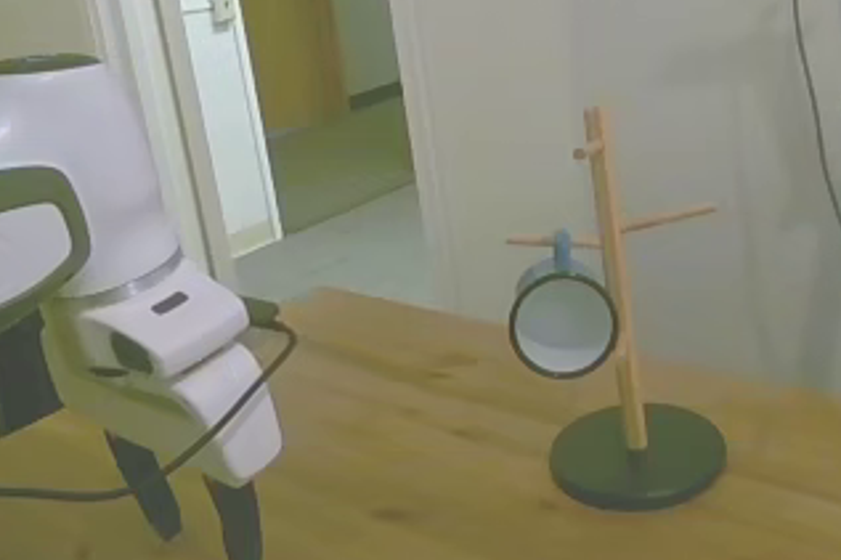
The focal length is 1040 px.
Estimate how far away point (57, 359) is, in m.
0.700
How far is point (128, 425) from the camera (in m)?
0.667
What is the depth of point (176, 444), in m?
0.632
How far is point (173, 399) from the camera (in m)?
0.618
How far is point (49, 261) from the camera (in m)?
0.544
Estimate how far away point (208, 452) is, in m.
0.609
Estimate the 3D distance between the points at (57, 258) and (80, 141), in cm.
6.6
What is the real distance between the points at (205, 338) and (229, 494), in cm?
11.9
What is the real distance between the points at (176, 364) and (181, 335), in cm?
1.7
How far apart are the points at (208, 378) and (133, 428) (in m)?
0.109
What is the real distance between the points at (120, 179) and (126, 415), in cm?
17.0
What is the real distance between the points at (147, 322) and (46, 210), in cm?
9.0
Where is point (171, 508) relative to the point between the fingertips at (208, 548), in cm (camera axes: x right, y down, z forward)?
-3.2, -2.0, 2.3
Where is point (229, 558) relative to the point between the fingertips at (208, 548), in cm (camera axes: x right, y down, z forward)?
2.5, -0.9, -4.3
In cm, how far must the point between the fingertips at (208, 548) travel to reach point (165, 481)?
5.5
